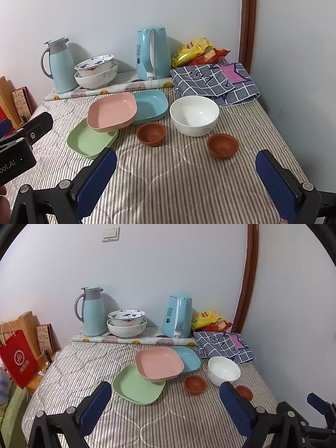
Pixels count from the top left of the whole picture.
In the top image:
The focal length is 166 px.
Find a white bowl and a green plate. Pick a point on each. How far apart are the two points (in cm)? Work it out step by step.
White bowl: at (194, 115), depth ≈ 44.8 cm
Green plate: at (91, 140), depth ≈ 39.4 cm
Gap across the image ≈ 28.9 cm
Depth gap = 44.8 - 39.4 = 5.4 cm
Straight-line distance = √(gap across the image² + depth gap²) = √(28.9² + 5.4²) = 29.4 cm
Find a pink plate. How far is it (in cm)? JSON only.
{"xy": [112, 113], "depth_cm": 43.8}
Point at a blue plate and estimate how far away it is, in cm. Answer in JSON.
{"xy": [150, 104], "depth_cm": 51.5}
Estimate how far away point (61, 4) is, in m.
0.498
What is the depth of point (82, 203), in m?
0.061
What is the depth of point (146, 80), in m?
0.619
